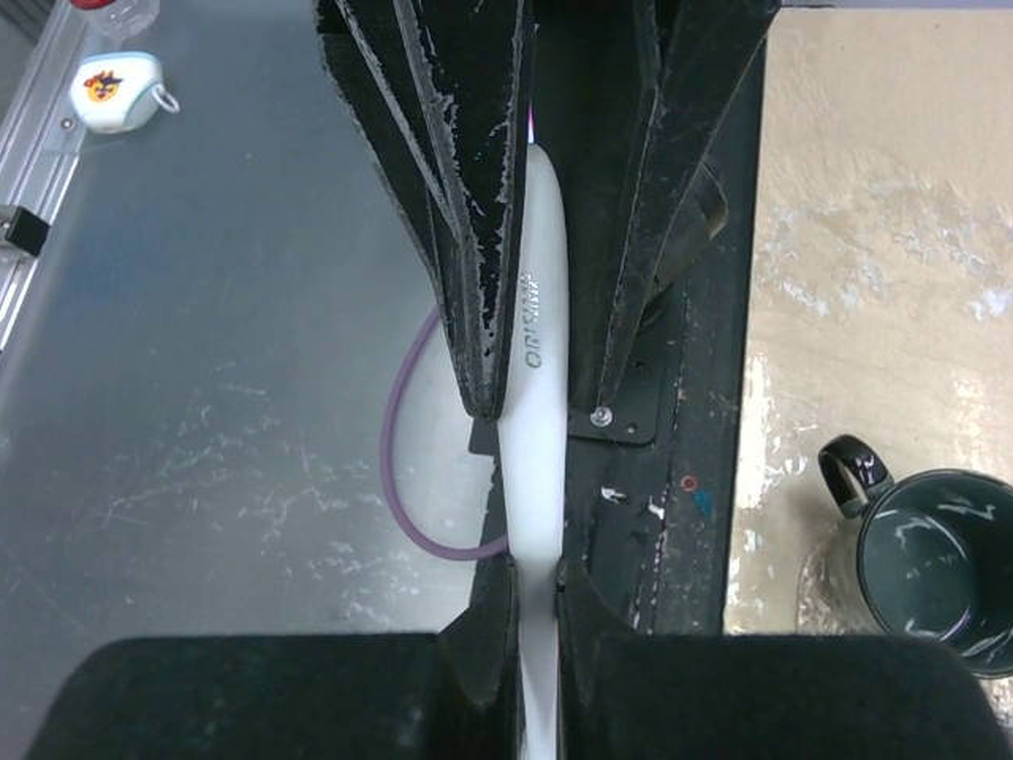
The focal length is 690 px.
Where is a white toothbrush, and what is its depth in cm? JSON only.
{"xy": [532, 423], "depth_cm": 13.4}
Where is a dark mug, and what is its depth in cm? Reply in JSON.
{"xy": [952, 570], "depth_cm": 37.0}
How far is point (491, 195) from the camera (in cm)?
9.7
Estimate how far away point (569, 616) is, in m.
0.099
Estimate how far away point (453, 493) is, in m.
0.432
